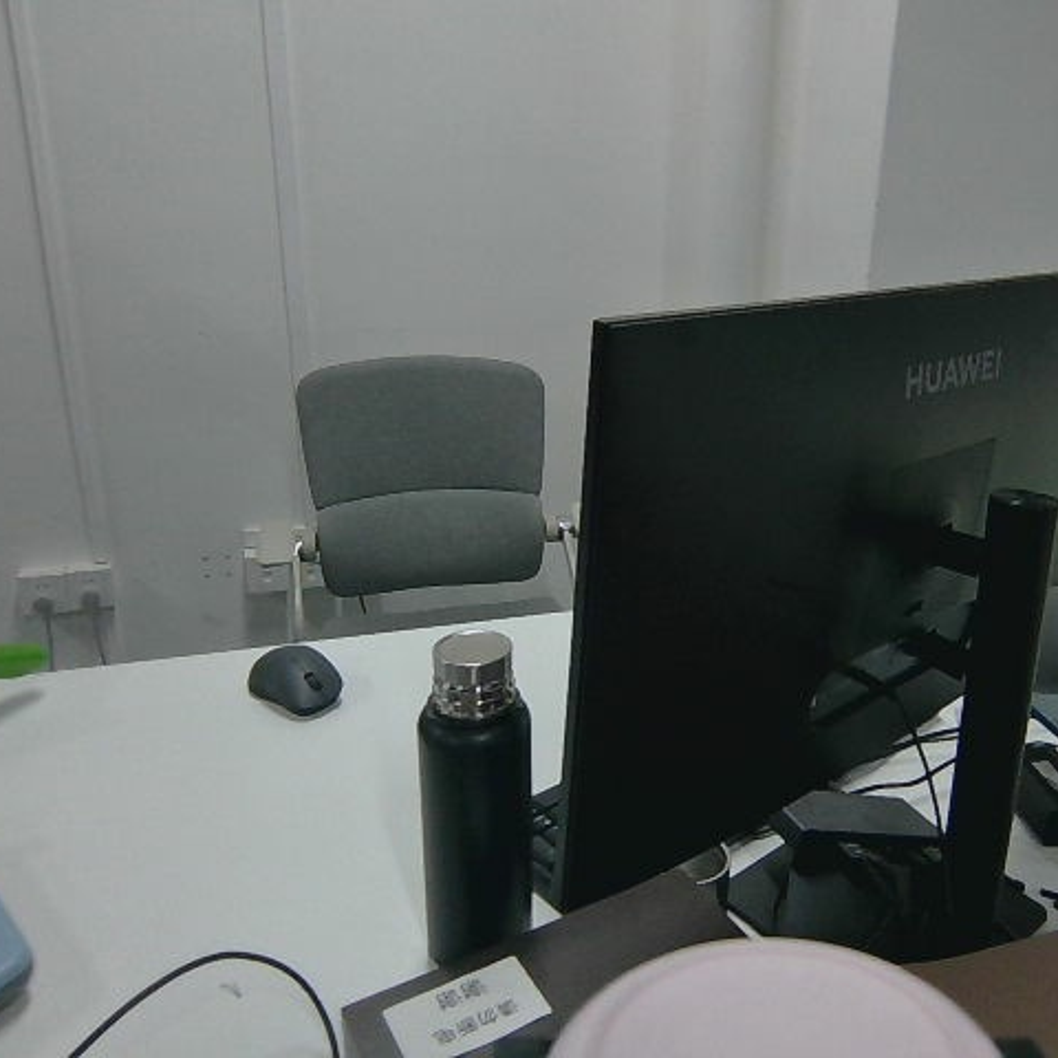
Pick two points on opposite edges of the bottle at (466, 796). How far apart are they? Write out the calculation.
Physical size ~ 6.5 cm
Opposite edges: (422, 796), (527, 796)
Size in pixels = 527 - 422 = 105 px
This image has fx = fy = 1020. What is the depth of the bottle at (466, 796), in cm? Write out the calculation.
Depth = focal length * physical size / size in pixels = 1020 * 6.5 / 105 = 63.1 cm
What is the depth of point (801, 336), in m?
0.497
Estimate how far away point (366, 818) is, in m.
0.816
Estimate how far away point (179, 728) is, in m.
0.921
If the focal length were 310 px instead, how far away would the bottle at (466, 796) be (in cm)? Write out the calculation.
Depth = focal length * physical size / size in pixels = 310 * 6.5 / 105 = 19.2 cm
